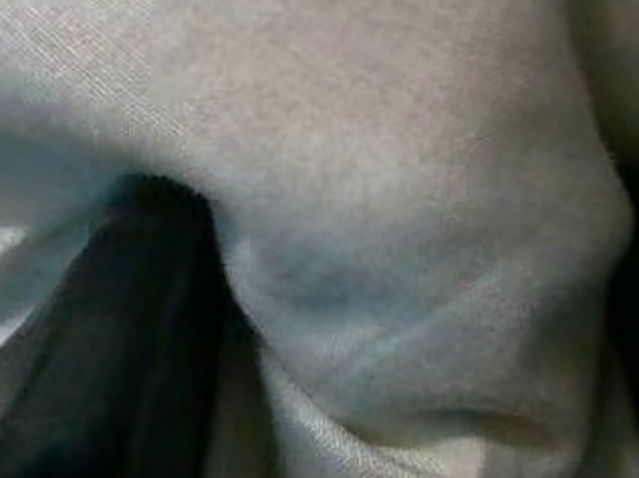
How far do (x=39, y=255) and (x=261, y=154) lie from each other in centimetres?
3.7

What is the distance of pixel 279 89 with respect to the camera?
0.061m

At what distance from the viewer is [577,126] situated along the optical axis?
63 mm

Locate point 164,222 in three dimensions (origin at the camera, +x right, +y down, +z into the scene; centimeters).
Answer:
(-1.3, -0.1, 7.1)

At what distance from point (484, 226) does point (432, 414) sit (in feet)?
0.064

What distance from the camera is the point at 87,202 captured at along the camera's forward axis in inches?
3.09

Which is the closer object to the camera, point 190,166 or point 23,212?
point 190,166

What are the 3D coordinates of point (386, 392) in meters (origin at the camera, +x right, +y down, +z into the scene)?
(0.006, 0.013, 0.071)

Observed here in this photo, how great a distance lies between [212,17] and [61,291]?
0.085 ft

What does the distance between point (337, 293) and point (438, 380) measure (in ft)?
0.037

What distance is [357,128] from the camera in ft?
0.197

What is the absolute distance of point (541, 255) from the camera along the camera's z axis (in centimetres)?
6.4

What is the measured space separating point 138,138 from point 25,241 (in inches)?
1.11

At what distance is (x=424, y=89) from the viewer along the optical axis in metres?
0.059

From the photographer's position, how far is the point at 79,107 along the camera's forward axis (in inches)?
2.63

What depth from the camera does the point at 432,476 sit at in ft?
0.240

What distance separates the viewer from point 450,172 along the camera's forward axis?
0.060m

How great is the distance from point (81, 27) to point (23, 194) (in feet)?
0.080

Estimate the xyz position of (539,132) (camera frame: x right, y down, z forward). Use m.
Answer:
(0.017, -0.008, 0.061)

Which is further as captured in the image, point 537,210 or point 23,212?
point 23,212
